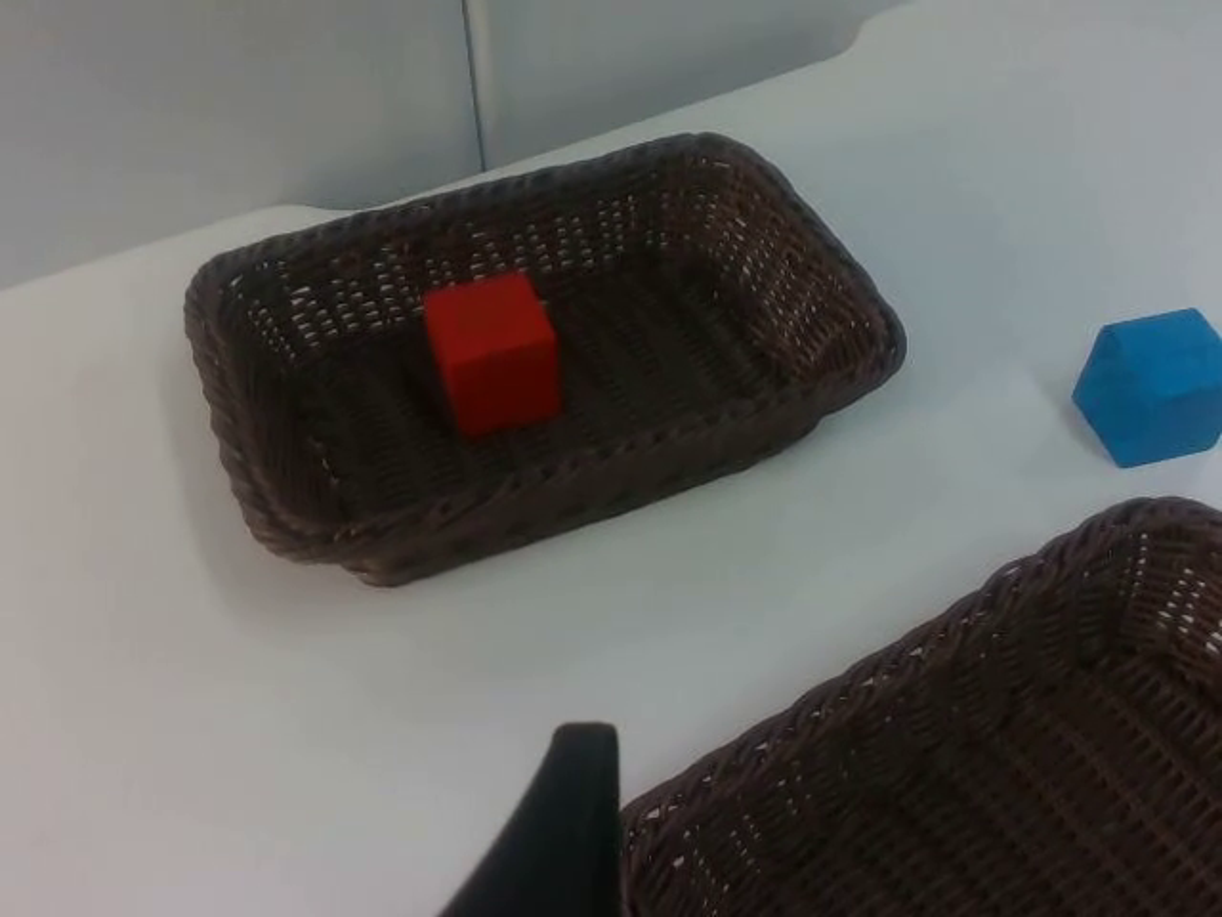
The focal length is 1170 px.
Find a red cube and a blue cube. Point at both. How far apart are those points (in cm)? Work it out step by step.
Red cube: at (493, 354), depth ~ 50.7 cm
Blue cube: at (1150, 384), depth ~ 52.5 cm
Difference in the image plane ~ 29.1 cm
Depth difference = 52.5 - 50.7 = 1.8 cm
Distance = sqrt(difference in the image plane**2 + depth difference**2) = sqrt(29.1**2 + 1.8**2) = 29.2 cm
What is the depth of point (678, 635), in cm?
49.8
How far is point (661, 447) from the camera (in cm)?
47.5
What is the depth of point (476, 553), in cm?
50.7
